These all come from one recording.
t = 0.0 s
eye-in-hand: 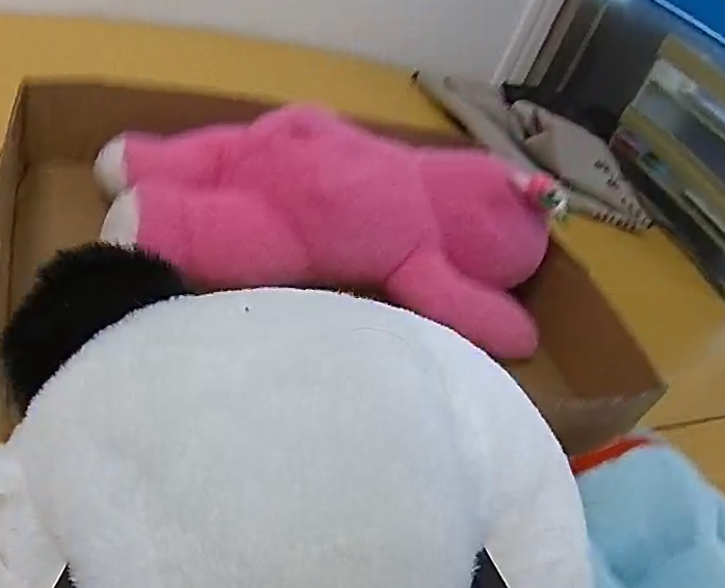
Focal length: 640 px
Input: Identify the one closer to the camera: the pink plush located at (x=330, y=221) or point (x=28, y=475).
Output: point (x=28, y=475)
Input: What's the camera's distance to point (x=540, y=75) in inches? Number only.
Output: 47.7
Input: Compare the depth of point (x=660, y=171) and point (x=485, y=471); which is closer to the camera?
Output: point (x=485, y=471)
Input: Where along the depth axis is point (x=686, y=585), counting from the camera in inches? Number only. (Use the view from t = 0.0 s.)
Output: 12.0
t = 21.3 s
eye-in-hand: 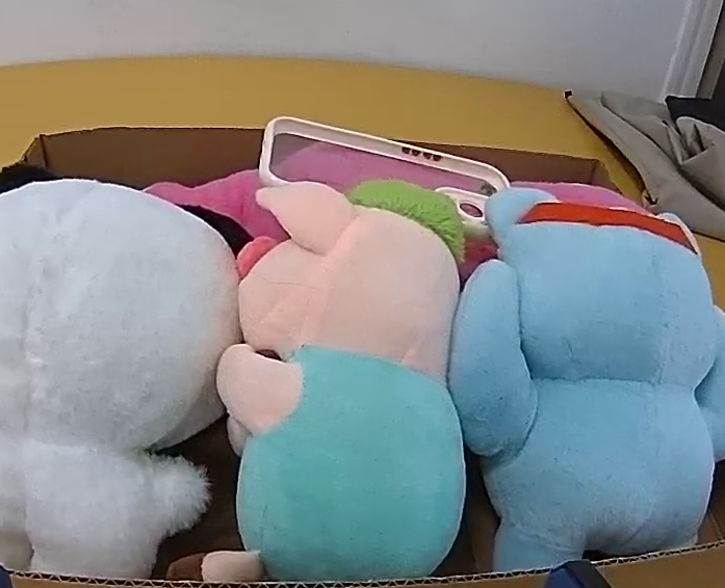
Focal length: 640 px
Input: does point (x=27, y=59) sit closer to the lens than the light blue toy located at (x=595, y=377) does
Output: No
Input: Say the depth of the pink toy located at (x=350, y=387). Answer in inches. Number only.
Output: 9.2
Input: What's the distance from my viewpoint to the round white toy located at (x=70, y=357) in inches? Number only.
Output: 8.4
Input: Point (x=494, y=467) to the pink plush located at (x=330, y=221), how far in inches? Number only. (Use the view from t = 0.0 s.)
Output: 13.1
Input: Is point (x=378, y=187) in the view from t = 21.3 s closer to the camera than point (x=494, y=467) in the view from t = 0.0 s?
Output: No
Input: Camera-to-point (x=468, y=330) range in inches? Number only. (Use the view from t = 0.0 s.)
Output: 19.0
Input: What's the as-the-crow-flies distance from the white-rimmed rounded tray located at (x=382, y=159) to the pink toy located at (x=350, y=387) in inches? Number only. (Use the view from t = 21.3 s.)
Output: 7.0
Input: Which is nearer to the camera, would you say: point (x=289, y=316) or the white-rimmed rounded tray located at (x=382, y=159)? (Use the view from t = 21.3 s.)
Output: point (x=289, y=316)
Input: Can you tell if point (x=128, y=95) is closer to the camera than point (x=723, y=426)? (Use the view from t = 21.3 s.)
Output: No
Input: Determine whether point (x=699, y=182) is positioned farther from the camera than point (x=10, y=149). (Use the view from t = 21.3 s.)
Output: Yes
